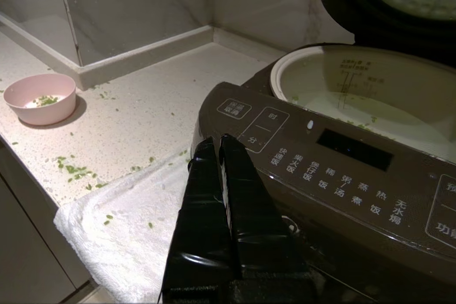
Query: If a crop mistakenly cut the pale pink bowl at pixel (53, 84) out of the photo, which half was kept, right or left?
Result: right
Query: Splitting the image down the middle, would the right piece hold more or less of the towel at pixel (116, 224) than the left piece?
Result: less
